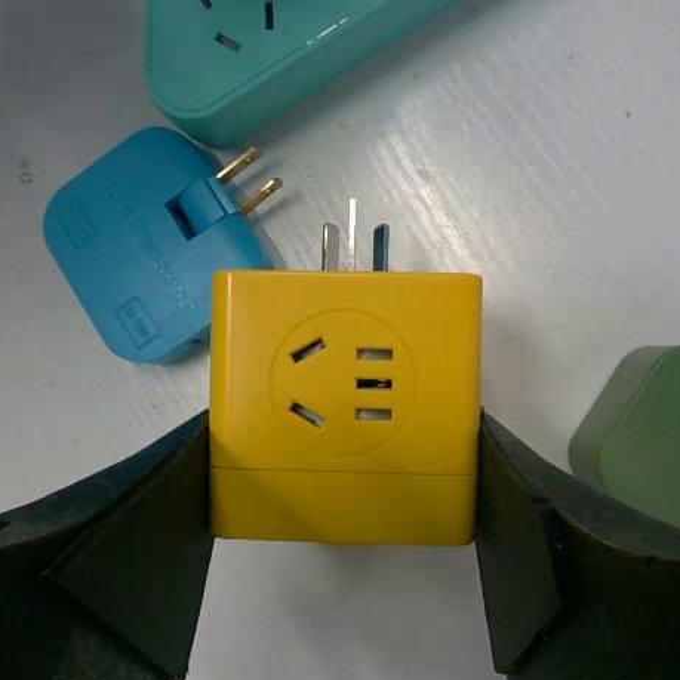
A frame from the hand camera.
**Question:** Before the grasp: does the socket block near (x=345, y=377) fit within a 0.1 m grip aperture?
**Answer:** Yes.

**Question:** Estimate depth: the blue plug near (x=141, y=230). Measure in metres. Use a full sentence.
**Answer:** The distance from the camera to the blue plug near (x=141, y=230) is 0.18 m.

